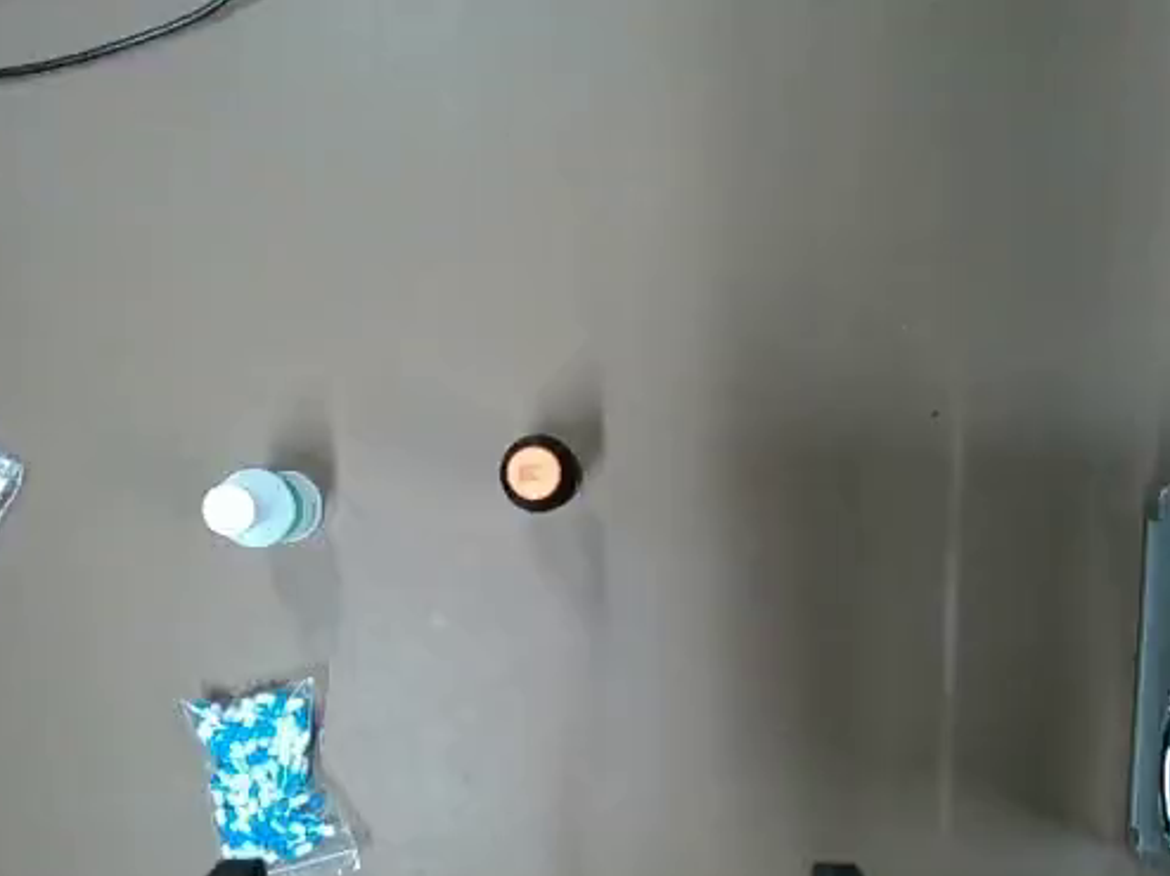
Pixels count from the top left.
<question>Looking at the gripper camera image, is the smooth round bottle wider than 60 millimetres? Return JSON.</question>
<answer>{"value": false}</answer>
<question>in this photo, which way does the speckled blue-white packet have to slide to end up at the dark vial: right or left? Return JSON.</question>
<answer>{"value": "right"}</answer>
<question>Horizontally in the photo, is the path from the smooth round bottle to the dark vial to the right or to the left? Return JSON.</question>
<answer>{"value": "right"}</answer>
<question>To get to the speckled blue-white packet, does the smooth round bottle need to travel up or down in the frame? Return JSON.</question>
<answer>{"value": "down"}</answer>
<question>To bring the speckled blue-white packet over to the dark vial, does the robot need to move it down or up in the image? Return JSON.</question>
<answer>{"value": "up"}</answer>
